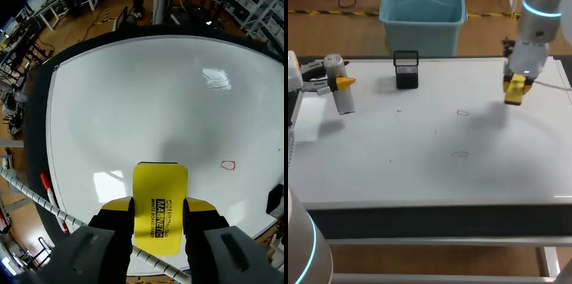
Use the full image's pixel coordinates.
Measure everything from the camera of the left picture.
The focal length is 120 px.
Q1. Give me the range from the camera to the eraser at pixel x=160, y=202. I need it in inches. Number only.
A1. 3.7

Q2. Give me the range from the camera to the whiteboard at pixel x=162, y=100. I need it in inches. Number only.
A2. 8.2

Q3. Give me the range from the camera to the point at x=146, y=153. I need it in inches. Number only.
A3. 8.0

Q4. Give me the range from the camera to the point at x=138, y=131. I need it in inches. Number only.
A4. 8.1

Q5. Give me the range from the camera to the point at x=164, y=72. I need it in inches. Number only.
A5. 8.3

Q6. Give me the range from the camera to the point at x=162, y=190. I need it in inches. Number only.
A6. 3.8

